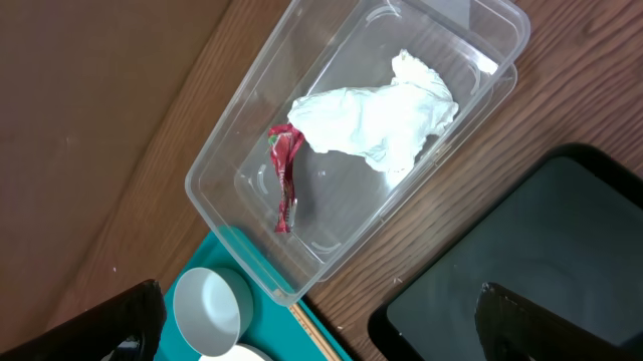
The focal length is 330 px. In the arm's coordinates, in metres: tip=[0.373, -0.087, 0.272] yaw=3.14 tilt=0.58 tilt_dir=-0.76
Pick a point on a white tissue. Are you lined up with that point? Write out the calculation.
White tissue: pixel (372, 123)
Spot straight below the gripper: (432, 201)
Gap right in the image ≈ -0.056 m
Gap up in the image ≈ 0.082 m
Image right, in the arm's axes = (cos(yaw), sin(yaw)) = (cos(3.14), sin(3.14)) = (-1.000, 0.002)
Image up, in the arm's axes = (-sin(yaw), cos(yaw)) = (-0.002, -1.000)
Move = gap right × image right + gap up × image up = -0.056 × (-1.000, 0.002) + 0.082 × (-0.002, -1.000) = (0.056, -0.082) m
New position = tip + move = (0.373, -0.087) + (0.056, -0.082) = (0.429, -0.169) m
Distance to move = √(0.056² + (-0.082)²) = 0.099 m
Lined up (within 0.02 m)? 0.099 ≥ 0.02, so no
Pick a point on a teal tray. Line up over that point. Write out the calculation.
Teal tray: pixel (275, 334)
Spot straight below the gripper: (432, 201)
Gap right in the image ≈ -0.199 m
Gap up in the image ≈ -0.193 m
Image right, in the arm's axes = (cos(yaw), sin(yaw)) = (cos(3.14), sin(3.14)) = (-1.000, 0.002)
Image up, in the arm's axes = (-sin(yaw), cos(yaw)) = (-0.002, -1.000)
Move = gap right × image right + gap up × image up = -0.199 × (-1.000, 0.002) + (-0.193) × (-0.002, -1.000) = (0.199, 0.193) m
New position = tip + move = (0.373, -0.087) + (0.199, 0.193) = (0.572, 0.106) m
Distance to move = √(0.199² + 0.193²) = 0.277 m
Lined up to begin with (within 0.02 m)? 0.277 ≥ 0.02, so no
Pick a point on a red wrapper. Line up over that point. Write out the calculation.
Red wrapper: pixel (284, 135)
Spot straight below the gripper: (432, 201)
Gap right in the image ≈ -0.169 m
Gap up in the image ≈ 0.075 m
Image right, in the arm's axes = (cos(yaw), sin(yaw)) = (cos(3.14), sin(3.14)) = (-1.000, 0.002)
Image up, in the arm's axes = (-sin(yaw), cos(yaw)) = (-0.002, -1.000)
Move = gap right × image right + gap up × image up = -0.169 × (-1.000, 0.002) + 0.075 × (-0.002, -1.000) = (0.169, -0.075) m
New position = tip + move = (0.373, -0.087) + (0.169, -0.075) = (0.542, -0.162) m
Distance to move = √(0.169² + (-0.075)²) = 0.185 m
Lined up to begin with (within 0.02 m)? 0.185 ≥ 0.02, so no
